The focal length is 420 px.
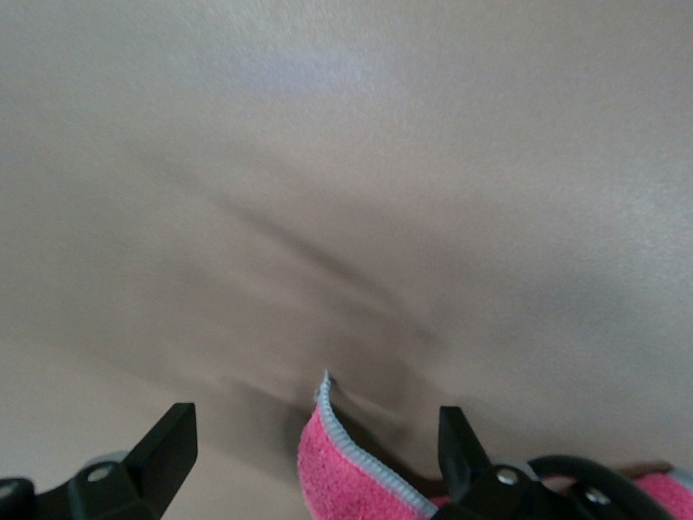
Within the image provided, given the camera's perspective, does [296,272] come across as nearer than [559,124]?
No

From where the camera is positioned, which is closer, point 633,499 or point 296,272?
point 633,499

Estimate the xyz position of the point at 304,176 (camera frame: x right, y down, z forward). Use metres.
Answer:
(-0.015, -0.029, 0.143)

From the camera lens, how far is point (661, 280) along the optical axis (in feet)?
0.451

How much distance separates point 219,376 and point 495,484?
10.8 cm

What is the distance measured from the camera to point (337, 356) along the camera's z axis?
158 millimetres

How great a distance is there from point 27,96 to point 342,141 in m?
0.113

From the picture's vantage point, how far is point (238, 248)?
0.152 m

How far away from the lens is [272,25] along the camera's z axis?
0.435 ft

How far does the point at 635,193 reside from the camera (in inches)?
5.21

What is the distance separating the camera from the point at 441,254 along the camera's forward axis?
0.144 meters

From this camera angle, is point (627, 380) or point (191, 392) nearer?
point (627, 380)

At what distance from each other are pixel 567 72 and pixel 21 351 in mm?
229

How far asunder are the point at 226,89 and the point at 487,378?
13.6 centimetres

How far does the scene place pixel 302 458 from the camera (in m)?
0.161

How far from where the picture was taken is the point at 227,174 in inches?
5.73

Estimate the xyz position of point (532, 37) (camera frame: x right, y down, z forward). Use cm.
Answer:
(5.5, -6.7, 12.5)

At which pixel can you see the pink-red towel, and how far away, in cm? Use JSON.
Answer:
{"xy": [347, 472], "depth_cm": 14.8}
